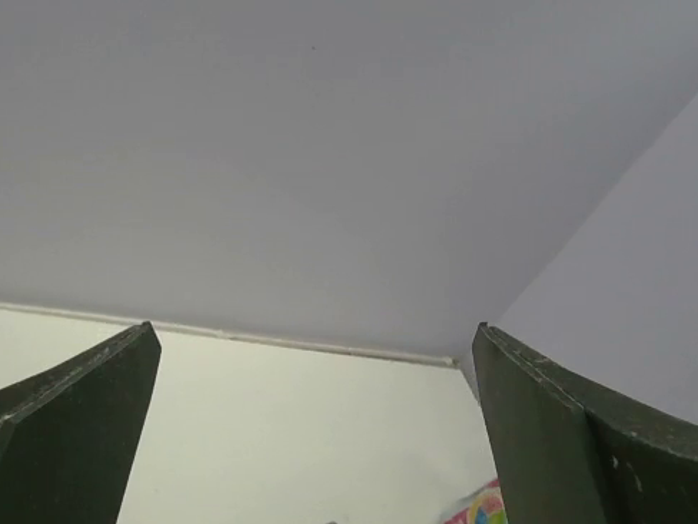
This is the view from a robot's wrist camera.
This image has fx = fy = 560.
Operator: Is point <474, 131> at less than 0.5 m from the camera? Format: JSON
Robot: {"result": false}
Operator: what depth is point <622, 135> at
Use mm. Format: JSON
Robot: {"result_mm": 951}
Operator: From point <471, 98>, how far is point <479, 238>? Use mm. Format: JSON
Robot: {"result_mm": 293}
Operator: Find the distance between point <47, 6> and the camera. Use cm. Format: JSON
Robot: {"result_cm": 57.3}
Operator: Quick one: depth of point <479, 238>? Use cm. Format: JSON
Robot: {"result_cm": 102.2}
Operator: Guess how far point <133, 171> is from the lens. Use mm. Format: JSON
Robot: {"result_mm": 728}
